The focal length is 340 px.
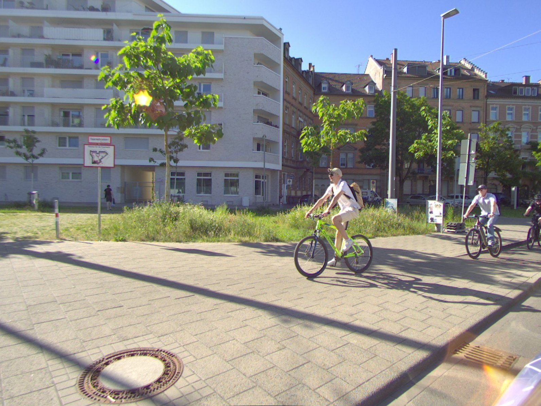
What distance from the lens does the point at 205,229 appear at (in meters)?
9.72

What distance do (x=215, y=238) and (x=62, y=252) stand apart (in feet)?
11.8

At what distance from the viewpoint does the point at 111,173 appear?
3404 centimetres

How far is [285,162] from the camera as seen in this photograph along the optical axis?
3874cm

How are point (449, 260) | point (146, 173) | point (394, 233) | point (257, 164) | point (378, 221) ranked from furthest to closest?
1. point (146, 173)
2. point (257, 164)
3. point (378, 221)
4. point (394, 233)
5. point (449, 260)

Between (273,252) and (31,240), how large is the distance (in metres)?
5.84

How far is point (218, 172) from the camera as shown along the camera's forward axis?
3446 cm

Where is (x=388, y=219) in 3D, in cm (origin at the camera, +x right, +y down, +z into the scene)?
(463, 62, 1326)

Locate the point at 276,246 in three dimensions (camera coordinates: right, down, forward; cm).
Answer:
(14, 104, 835)

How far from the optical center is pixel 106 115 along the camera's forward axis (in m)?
10.9

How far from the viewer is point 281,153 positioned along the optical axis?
37150 mm

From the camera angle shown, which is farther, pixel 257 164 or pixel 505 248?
pixel 257 164

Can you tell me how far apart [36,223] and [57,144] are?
85.1 feet

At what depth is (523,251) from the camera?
394 inches

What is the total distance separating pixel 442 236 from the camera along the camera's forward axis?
11769 millimetres

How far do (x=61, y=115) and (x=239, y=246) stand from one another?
33596 mm

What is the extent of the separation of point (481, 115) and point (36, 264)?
194 ft

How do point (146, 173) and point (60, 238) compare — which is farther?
point (146, 173)

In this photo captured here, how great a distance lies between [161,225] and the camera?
947 cm

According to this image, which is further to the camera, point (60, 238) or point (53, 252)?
point (60, 238)

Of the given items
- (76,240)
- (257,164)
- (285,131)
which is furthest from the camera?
(285,131)

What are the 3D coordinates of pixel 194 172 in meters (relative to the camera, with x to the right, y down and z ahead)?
(-7.77, -3.02, 34.35)

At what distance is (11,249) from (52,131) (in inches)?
1242
